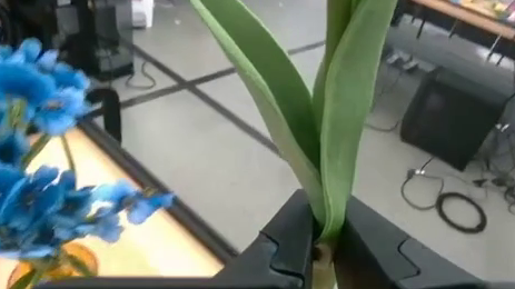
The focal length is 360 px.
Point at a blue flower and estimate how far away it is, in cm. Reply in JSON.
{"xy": [63, 108], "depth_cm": 21.8}
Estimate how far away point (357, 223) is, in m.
0.080
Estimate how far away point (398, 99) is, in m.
2.860
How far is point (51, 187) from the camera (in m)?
0.194
